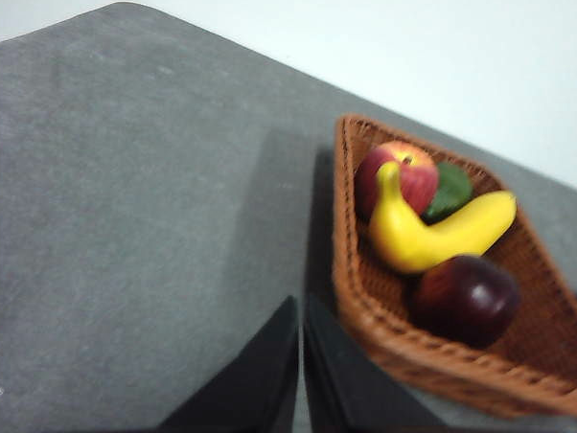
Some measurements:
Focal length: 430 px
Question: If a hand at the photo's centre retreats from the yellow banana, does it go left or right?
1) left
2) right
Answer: 1)

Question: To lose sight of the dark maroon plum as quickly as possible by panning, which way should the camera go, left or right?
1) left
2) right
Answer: 1)

